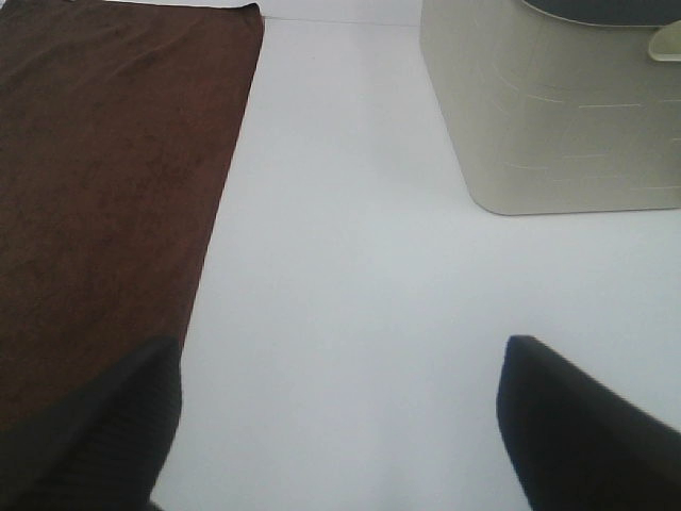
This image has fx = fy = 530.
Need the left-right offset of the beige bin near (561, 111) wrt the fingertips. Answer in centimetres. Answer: right 15.9cm
